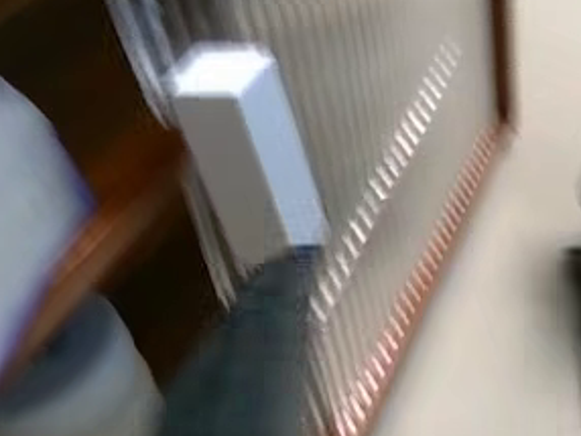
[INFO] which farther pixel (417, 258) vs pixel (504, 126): pixel (504, 126)
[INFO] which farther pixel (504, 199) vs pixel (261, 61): pixel (504, 199)
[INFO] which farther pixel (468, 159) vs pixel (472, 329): pixel (468, 159)
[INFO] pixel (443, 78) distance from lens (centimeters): 38.3
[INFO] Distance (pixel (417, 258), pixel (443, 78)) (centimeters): 8.9
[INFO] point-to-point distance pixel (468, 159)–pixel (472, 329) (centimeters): 10.6
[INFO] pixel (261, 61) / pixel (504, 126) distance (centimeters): 32.9
